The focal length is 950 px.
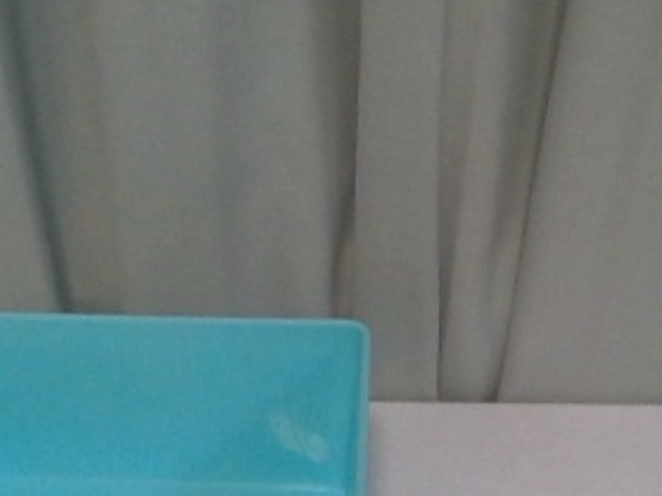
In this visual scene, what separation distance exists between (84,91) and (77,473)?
188 mm

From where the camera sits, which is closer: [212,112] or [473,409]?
[212,112]

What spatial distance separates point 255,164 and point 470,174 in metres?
0.106

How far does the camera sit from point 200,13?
43.5 centimetres

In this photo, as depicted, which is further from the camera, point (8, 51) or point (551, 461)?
point (551, 461)

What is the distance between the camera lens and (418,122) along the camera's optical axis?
45.0cm

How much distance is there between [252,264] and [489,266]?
124 millimetres

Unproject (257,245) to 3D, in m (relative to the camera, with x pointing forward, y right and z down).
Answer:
(0.491, -0.038, 0.000)

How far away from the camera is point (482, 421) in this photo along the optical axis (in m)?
0.566

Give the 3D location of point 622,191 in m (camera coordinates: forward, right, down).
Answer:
(0.469, 0.142, -0.027)

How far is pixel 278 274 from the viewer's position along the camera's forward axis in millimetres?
501

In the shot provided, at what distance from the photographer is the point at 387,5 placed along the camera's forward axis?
16.80 inches

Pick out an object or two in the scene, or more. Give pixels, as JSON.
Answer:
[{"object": "turquoise bin", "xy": [281, 359]}]

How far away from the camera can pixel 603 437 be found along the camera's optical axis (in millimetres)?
549

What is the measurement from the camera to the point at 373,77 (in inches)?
17.47

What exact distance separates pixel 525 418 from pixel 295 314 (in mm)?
161

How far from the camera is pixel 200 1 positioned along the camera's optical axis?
0.433 m
